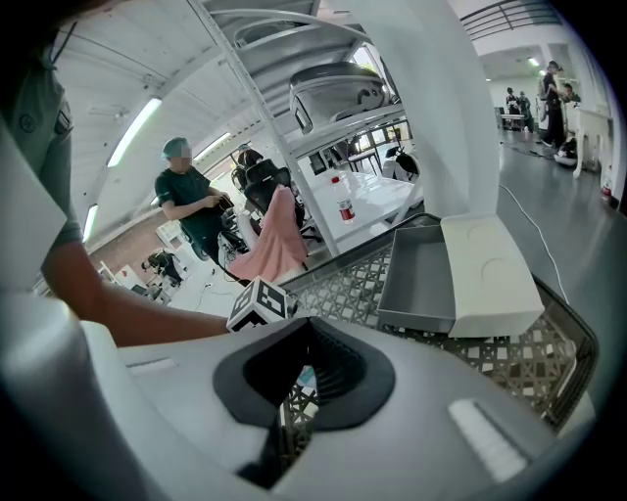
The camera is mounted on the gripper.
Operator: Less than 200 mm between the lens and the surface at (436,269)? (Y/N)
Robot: N
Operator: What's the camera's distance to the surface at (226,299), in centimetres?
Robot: roughly 183.2 cm
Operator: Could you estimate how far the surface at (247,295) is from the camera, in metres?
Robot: roughly 0.195 m
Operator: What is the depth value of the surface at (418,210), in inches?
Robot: roughly 29.2 in
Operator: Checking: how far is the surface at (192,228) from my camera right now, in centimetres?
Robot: roughly 103.1 cm
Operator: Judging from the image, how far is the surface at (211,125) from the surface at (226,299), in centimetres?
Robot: roughly 372.6 cm
